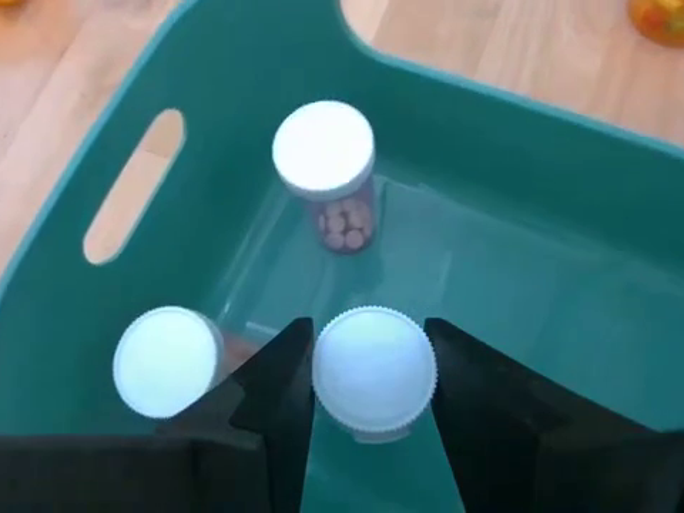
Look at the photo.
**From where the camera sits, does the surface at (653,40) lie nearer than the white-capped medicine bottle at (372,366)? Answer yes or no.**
No.

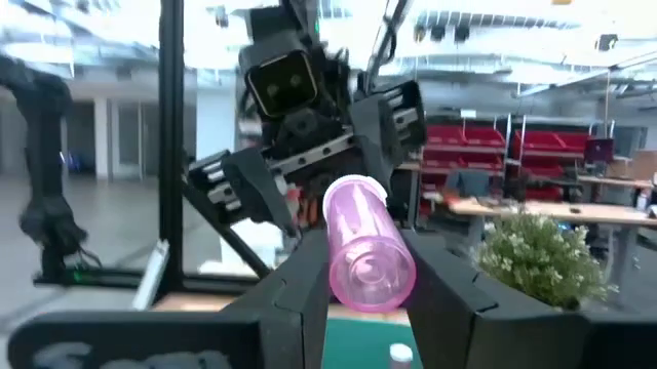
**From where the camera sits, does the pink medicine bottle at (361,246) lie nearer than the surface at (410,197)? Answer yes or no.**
Yes.

